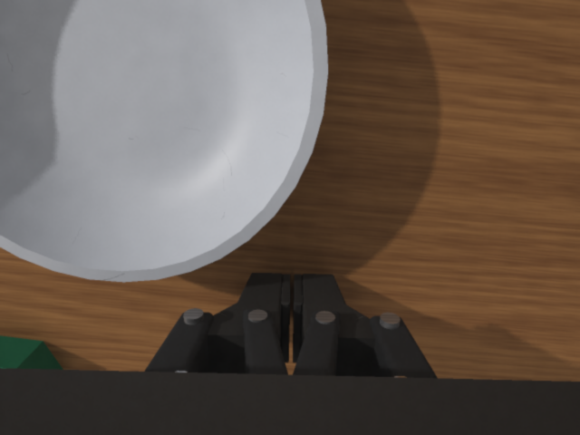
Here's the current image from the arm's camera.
Relative to the camera, the bowl at x=152, y=128 sits at a depth of 100 mm.
The z-distance from the camera to the spot at pixel x=372, y=34 is 96 mm.
Measured in 3D, the distance from the bowl at x=152, y=128 to the spot at pixel x=372, y=34 is 61 mm.
The camera is separated from the spot at pixel x=239, y=159 by 98 mm.
Looking through the camera, the spot at pixel x=314, y=78 is about 78 mm away.
From the lens, the spot at pixel x=207, y=15 is about 91 mm away.
The spot at pixel x=569, y=29 has a depth from the camera of 95 mm.
Looking at the spot at pixel x=357, y=361 and the spot at pixel x=570, y=343, what sits nearer the lens is the spot at pixel x=357, y=361.
